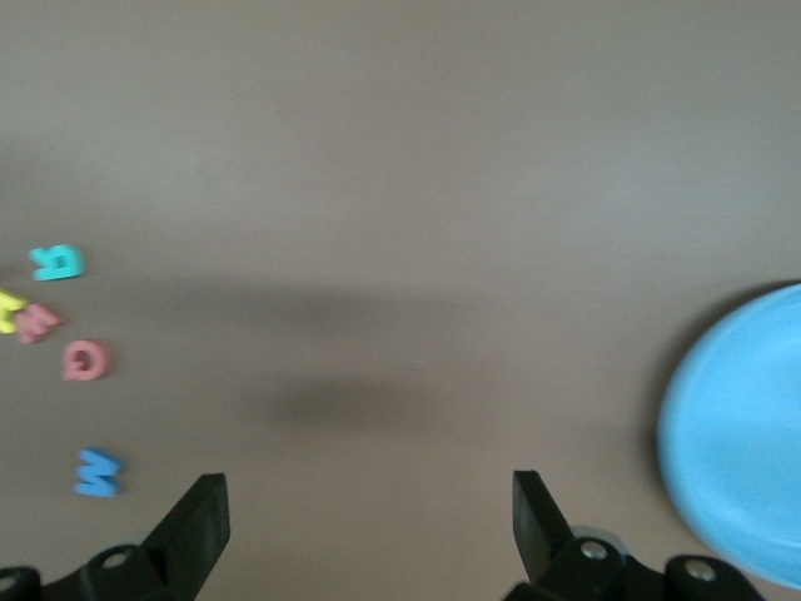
1. Going by the picture, should the red round uppercase letter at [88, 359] be shifted left or right to make it more off-centre?
Left
2. If the image were flipped top to bottom before planning, on which side, left or right, would the red round uppercase letter appear?
Left
